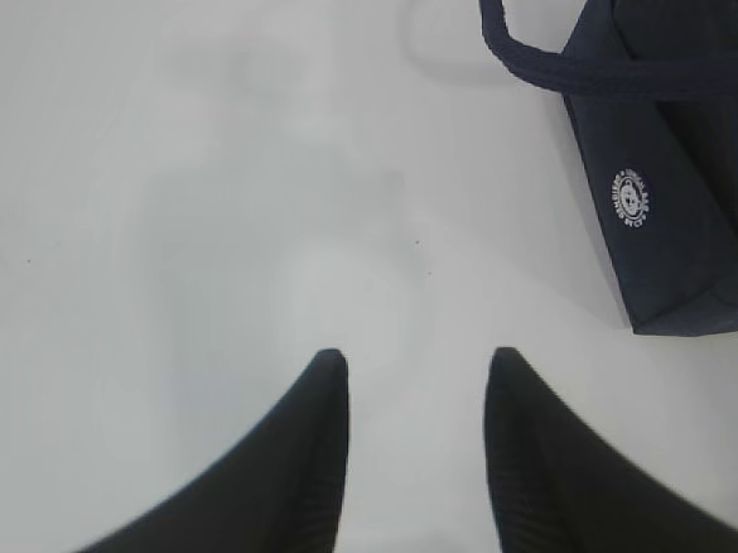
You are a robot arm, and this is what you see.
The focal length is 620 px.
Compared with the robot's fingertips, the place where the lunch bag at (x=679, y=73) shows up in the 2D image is higher.
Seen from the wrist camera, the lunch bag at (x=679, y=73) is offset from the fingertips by 106 mm to the right.
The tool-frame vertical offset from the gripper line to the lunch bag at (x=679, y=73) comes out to 41 mm up.
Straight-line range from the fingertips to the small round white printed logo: 278 mm.
